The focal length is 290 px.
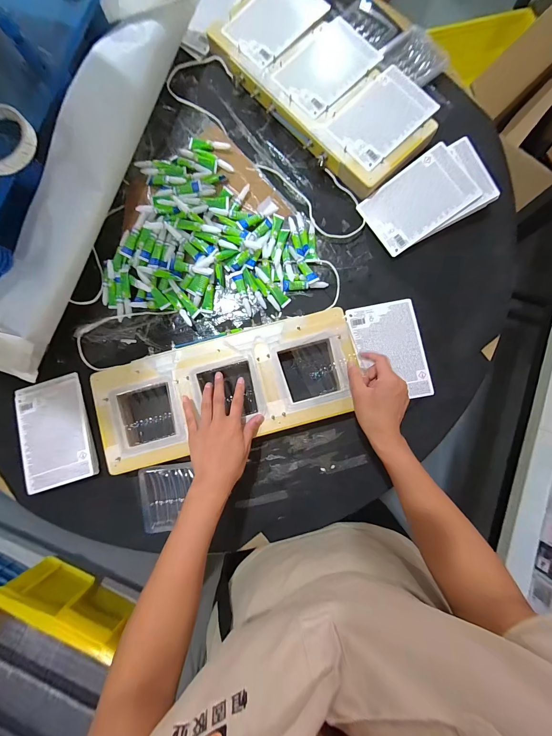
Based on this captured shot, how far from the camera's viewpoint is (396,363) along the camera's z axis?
0.501m

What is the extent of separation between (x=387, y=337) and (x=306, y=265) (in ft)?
0.612

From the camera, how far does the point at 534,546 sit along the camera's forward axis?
1.544ft

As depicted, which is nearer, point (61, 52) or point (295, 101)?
point (61, 52)

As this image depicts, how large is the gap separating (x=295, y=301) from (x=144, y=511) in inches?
17.03

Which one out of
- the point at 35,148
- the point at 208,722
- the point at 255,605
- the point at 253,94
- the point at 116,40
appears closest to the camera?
the point at 208,722

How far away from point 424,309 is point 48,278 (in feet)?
2.024

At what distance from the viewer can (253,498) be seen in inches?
19.36

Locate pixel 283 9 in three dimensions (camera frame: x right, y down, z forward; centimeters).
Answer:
(1.3, -63.5, 52.2)

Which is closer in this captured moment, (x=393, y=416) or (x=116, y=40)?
(x=393, y=416)

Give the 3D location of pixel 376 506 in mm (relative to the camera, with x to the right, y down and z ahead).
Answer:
(192, 265, 565)

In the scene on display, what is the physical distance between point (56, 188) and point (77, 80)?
15.3 centimetres

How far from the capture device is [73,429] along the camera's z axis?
1.640ft

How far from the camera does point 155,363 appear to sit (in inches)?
18.77

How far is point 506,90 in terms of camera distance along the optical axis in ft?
3.044

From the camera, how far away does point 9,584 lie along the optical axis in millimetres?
572

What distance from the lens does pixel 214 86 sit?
0.564 m

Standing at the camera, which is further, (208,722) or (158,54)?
(158,54)

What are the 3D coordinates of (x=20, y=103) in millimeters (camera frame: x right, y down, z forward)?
(-350, -361, 403)

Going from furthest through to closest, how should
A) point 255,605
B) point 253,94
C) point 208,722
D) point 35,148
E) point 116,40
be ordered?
point 253,94 → point 116,40 → point 35,148 → point 255,605 → point 208,722

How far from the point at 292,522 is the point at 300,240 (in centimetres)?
47.8

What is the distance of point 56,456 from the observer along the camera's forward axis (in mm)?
494

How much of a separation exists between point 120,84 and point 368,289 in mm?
504
